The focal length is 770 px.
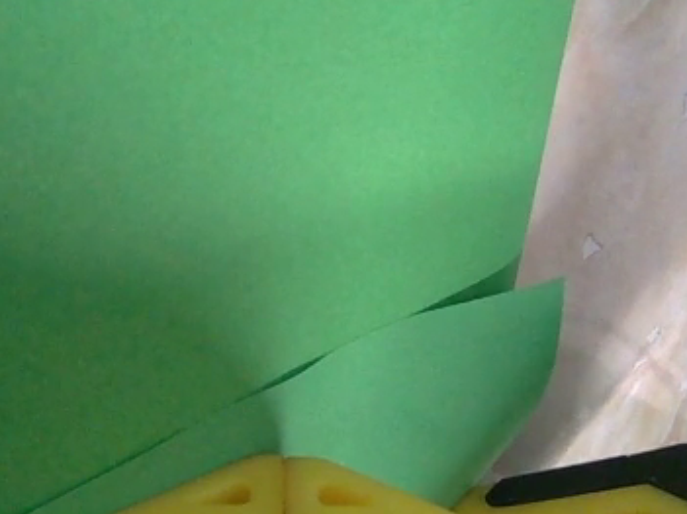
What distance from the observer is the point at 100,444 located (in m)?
0.071

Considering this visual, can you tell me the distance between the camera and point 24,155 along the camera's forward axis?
0.055m

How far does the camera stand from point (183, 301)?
74mm

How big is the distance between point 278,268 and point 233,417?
1.7 cm

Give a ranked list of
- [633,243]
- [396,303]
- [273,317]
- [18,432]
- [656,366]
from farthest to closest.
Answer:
[656,366] → [633,243] → [396,303] → [273,317] → [18,432]

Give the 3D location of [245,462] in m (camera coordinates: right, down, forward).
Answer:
(-0.011, 0.023, 0.088)

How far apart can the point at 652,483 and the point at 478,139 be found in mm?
67

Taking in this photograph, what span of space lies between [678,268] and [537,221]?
11.3 centimetres

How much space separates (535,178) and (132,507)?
8.3 cm

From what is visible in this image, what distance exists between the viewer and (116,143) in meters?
0.062

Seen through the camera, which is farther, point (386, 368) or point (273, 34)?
point (386, 368)

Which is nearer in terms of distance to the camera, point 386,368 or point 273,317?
point 273,317

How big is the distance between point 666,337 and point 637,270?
0.060 metres

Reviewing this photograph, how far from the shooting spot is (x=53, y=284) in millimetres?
61

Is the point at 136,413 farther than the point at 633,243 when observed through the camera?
No

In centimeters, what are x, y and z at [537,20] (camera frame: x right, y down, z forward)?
(2.8, -3.4, 11.2)

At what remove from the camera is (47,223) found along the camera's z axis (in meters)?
0.059

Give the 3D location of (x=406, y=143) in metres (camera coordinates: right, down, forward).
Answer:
(0.008, -0.014, 0.095)

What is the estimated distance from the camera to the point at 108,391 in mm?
70

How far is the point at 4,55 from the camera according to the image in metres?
0.051

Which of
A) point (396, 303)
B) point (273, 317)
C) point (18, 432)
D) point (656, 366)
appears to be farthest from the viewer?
point (656, 366)

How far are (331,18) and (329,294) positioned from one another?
3.3 centimetres

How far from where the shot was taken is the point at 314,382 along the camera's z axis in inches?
3.78
